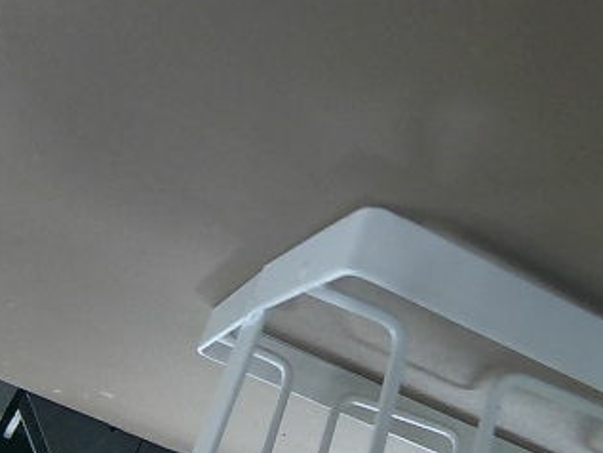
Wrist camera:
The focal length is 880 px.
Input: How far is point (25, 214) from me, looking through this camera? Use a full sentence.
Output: Looking through the camera, point (25, 214) is about 0.259 m away.
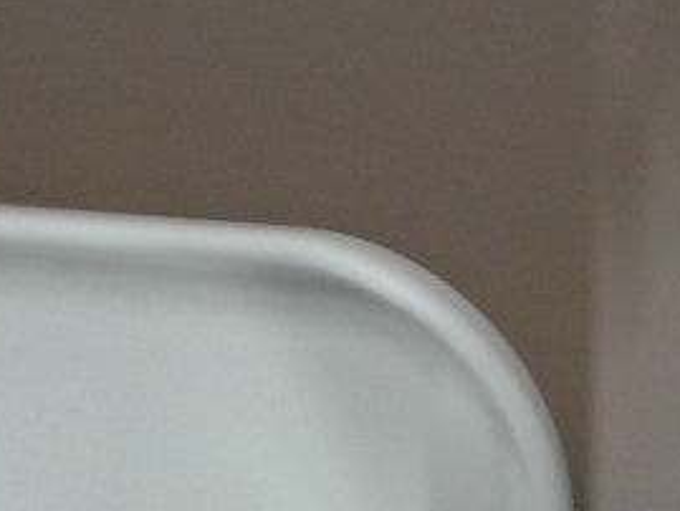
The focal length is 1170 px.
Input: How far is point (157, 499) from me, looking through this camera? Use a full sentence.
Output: Looking through the camera, point (157, 499) is about 0.230 m away.
